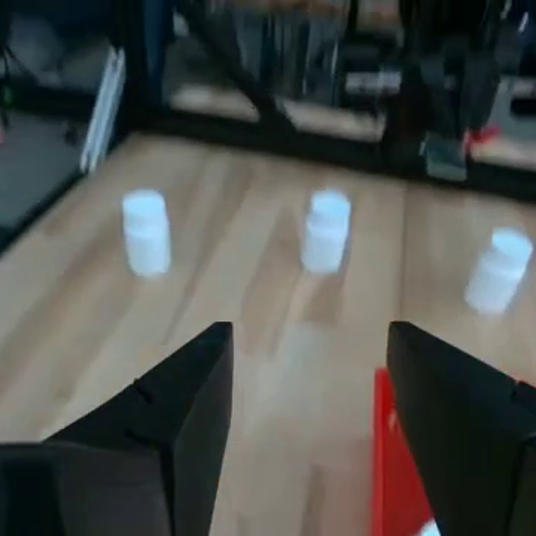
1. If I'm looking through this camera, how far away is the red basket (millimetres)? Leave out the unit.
297
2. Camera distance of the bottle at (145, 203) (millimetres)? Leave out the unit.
424
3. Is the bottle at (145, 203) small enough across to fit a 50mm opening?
yes
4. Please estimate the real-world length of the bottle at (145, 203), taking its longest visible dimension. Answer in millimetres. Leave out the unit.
77
